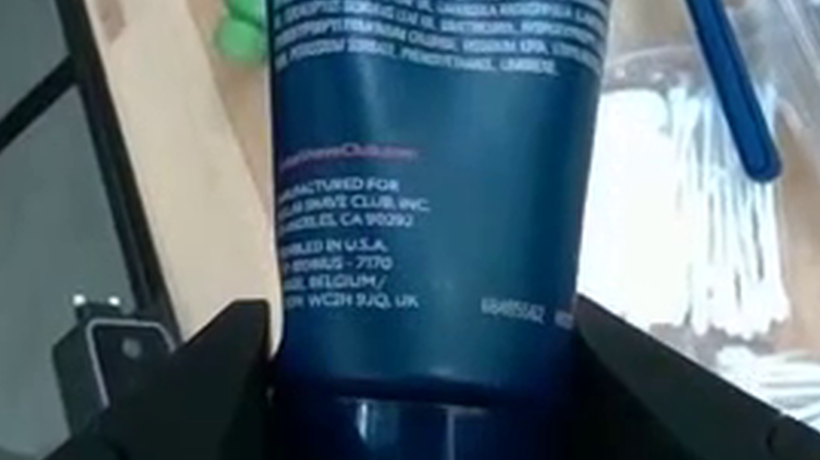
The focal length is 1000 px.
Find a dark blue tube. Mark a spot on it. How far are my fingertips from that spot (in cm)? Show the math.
Where the fingertips would meet: at (424, 353), depth ~ 10.9 cm
Dark blue tube: at (431, 99), depth ~ 9.1 cm
Forward = object depth - fingertip depth = 9.1 - 10.9 = -1.8 cm
Right of the fingertips ~ -0.1 cm
Down from the fingertips ~ -2.6 cm
Distance = sqrt(forward**2 + right**2 + down**2) = sqrt((-1.8)**2 + (-0.1)**2 + (-2.6)**2) = 3.2 cm
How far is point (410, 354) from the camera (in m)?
0.087
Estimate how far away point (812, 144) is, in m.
0.303
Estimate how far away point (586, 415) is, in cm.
9.1
